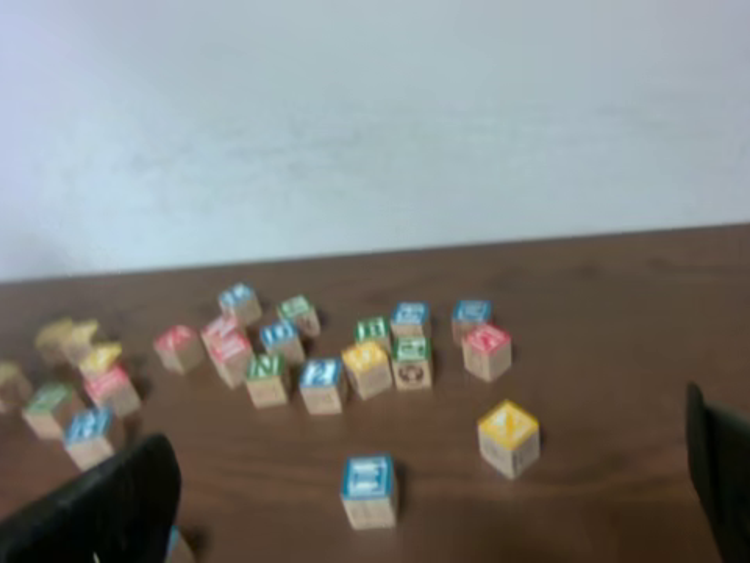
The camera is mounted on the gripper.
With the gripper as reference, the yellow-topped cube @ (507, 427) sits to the right.
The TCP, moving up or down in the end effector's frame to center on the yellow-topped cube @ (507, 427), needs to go 6 in down.
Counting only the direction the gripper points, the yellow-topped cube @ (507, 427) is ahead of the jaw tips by 8 in.
